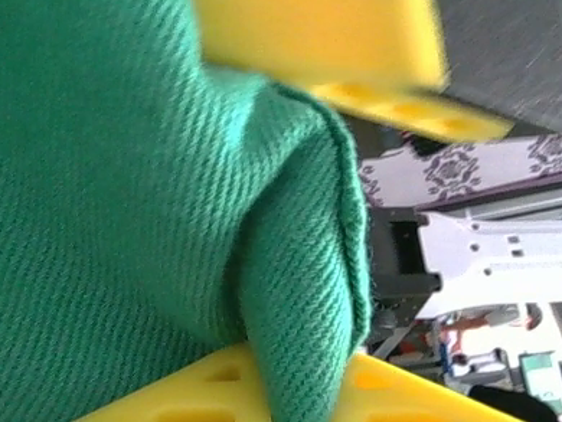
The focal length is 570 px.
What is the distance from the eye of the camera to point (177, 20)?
0.242 feet

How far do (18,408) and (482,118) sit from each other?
0.08 m

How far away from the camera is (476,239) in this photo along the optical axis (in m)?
0.39

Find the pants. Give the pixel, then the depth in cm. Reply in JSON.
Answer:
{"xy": [33, 182], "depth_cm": 8.6}

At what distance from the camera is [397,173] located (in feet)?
2.31

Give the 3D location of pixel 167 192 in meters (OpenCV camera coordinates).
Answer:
(-0.015, -0.003, 0.078)

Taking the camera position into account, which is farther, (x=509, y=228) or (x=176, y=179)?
(x=509, y=228)

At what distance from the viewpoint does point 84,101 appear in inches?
3.08

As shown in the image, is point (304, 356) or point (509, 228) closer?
point (304, 356)

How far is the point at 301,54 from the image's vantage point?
0.08 m

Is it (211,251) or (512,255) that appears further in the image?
(512,255)

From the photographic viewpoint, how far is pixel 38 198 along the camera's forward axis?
0.285ft

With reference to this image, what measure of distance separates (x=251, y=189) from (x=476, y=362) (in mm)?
3382

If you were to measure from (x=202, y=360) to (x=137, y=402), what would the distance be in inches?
0.54

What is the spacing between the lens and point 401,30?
3.04 inches

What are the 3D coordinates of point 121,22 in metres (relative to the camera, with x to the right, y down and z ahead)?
(-0.021, -0.025, 0.072)

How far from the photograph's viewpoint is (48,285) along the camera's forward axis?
3.47 inches

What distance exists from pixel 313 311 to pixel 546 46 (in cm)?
5.8
